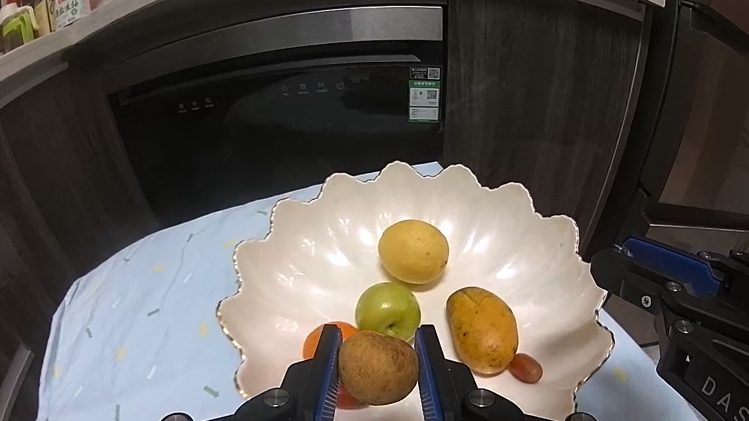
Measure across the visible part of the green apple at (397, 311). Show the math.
True span ≈ 4.6 cm
Endpoints: (358, 301), (420, 317)
Span in the image = sqrt((420 - 358)^2 + (317 - 301)^2) = 64 px
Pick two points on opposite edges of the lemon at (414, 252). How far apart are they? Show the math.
True span ≈ 5.8 cm
Endpoints: (379, 241), (446, 263)
Span in the image = sqrt((446 - 379)^2 + (263 - 241)^2) = 71 px
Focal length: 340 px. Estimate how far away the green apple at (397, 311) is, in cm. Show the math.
Depth = focal length * true span / span in the image = 340 * 4.6 / 64 = 24.4 cm
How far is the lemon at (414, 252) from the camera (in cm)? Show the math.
Depth = focal length * true span / span in the image = 340 * 5.8 / 71 = 27.8 cm
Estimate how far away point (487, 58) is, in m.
0.399
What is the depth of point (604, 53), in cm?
36.1
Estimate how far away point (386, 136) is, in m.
0.494
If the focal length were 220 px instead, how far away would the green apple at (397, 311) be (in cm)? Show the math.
Depth = focal length * true span / span in the image = 220 * 4.6 / 64 = 15.8 cm
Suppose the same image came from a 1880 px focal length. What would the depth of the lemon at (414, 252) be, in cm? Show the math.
Depth = focal length * true span / span in the image = 1880 * 5.8 / 71 = 153.6 cm
